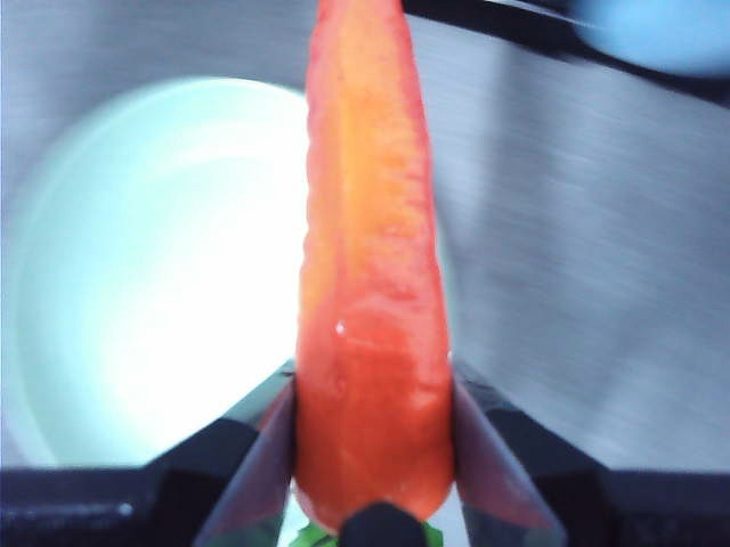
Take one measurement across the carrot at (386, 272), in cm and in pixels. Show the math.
Actual size ≈ 3.1 cm
Edge pixels: (301, 274), (439, 272)
Apparent size = √((439 - 301)² + (274 - 272)²) = 138 px
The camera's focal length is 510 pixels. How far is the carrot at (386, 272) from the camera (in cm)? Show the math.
Depth = focal length · actual size / apparent size = 510 · 3.1 / 138 = 11.5 cm
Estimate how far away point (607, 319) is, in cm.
21.1
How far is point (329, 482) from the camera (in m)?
0.099
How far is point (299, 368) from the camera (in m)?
0.111
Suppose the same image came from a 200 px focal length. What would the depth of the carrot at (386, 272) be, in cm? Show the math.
Depth = focal length · actual size / apparent size = 200 · 3.1 / 138 = 4.5 cm
